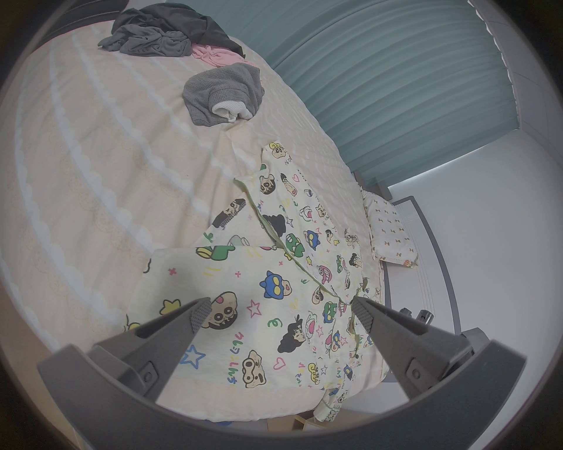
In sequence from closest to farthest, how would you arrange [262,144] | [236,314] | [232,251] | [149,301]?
[149,301] → [236,314] → [232,251] → [262,144]

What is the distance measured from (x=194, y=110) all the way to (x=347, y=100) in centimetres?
142.4

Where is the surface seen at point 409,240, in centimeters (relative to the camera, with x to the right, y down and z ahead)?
(95.3, 11.1, 90.4)

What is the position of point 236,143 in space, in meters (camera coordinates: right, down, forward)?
(-0.083, -0.156, 0.262)

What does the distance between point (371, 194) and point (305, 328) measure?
127.8 centimetres

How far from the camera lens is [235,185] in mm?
229

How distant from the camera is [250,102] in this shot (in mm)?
282

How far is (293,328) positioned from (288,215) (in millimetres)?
201

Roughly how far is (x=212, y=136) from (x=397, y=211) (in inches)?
60.94

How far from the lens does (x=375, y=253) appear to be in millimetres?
853

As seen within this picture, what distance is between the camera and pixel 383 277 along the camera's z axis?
93.7cm

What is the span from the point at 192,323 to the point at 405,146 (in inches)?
74.89

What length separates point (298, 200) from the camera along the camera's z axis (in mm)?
360

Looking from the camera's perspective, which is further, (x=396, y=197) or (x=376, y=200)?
(x=396, y=197)

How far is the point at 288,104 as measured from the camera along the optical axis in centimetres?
64.3

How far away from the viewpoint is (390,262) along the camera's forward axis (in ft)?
3.244

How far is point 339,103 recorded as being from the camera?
107.1cm

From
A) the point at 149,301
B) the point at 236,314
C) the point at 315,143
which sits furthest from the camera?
the point at 315,143

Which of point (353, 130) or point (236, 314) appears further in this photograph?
point (353, 130)

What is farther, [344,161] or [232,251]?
[344,161]

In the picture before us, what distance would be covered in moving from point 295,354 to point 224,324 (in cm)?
13.8

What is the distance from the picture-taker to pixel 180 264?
0.458 feet

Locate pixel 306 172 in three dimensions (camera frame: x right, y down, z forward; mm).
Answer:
(82, -161, 452)
